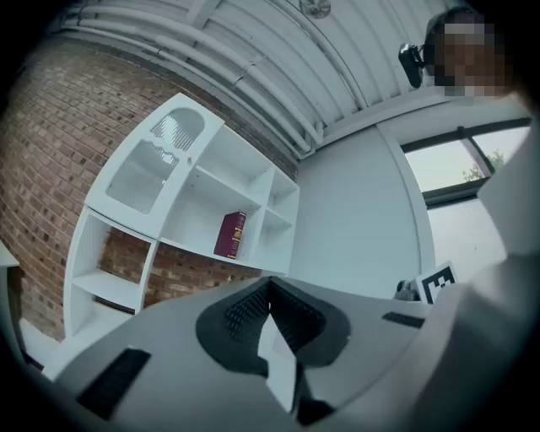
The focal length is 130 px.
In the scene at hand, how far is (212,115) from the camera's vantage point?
1.745 feet

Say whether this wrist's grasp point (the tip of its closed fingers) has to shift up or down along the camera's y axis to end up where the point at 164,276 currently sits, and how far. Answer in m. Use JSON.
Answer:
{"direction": "down", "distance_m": 0.277}

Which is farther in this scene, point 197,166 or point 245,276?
point 245,276

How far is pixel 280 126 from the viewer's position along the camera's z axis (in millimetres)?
1256

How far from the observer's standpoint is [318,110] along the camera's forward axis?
1.185 metres

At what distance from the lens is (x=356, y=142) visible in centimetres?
113.6

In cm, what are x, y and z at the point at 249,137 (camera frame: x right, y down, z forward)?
(-19.9, -76.2, 113.2)

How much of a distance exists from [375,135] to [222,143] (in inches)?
58.68

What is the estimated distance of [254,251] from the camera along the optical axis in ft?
2.007

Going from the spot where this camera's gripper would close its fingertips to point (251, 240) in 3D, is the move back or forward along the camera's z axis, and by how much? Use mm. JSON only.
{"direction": "forward", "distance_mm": 521}

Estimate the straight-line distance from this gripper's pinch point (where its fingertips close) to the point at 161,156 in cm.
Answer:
57.7

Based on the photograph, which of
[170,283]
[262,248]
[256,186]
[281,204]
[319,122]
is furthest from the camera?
[319,122]

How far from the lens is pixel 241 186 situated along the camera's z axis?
0.900 m

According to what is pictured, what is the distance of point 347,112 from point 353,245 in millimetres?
1506

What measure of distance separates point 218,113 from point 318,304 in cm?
138.6

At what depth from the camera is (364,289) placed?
65.6cm

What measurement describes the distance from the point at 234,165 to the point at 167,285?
0.869m

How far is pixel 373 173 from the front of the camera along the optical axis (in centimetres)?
90.5

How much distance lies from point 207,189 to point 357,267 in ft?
3.522

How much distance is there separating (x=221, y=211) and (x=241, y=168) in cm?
34.9

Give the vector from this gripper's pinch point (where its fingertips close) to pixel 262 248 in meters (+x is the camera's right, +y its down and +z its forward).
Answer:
(-0.060, 0.201, 0.845)

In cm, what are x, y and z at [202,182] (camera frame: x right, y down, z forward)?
(-32.8, -16.1, 57.6)

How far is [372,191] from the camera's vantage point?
0.865 m

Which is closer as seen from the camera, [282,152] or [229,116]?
[229,116]

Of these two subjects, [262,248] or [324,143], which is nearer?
[262,248]

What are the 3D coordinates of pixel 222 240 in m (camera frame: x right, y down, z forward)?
(-0.238, 0.124, 0.612)

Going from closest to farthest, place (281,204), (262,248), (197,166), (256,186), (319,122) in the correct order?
1. (197,166)
2. (256,186)
3. (262,248)
4. (281,204)
5. (319,122)
